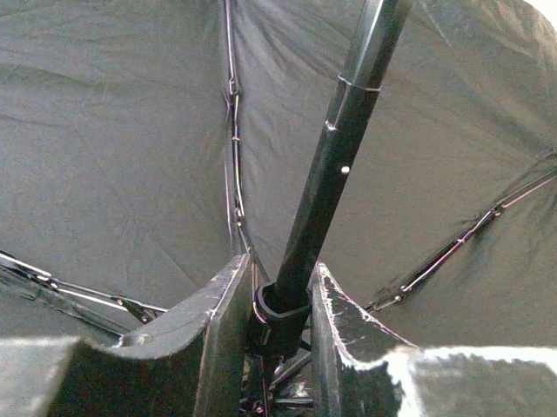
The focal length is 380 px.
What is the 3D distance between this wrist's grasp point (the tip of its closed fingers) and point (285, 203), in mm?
215

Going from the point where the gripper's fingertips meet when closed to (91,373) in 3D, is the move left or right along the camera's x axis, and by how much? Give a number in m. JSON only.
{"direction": "left", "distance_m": 0.017}

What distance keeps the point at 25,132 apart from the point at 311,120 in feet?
0.853

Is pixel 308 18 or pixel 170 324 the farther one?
pixel 308 18

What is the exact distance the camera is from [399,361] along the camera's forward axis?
0.033 meters

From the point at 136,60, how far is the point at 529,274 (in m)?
0.485

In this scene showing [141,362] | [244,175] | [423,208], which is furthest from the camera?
[423,208]

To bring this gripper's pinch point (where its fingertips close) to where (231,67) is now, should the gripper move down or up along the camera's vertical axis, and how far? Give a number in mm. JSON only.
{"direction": "up", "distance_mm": 164}

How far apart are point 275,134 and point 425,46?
0.190 meters

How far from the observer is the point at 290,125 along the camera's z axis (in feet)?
1.242

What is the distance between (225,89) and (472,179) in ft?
0.947

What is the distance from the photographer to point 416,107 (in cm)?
39.8

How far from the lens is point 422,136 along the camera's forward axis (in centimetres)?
40.2

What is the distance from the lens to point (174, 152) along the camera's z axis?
1.193 feet

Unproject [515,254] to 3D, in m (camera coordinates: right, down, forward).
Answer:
(0.277, 0.054, 0.420)

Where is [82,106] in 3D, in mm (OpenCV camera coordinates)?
(-182, -95, 357)

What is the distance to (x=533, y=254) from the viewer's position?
422 mm

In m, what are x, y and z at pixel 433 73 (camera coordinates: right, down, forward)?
(0.169, -0.147, 0.398)

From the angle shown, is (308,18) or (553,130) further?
(553,130)

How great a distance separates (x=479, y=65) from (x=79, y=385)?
1.567ft

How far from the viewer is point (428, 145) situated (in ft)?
1.327

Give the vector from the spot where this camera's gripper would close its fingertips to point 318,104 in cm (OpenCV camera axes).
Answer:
(4.1, -13.1, 23.3)

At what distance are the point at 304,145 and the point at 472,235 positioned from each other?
220 mm

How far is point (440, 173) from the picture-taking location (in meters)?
0.409

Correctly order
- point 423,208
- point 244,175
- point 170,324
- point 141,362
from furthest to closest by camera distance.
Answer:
point 423,208 → point 244,175 → point 170,324 → point 141,362

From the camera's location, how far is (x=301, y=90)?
0.379 m

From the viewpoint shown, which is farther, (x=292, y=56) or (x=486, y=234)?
(x=486, y=234)
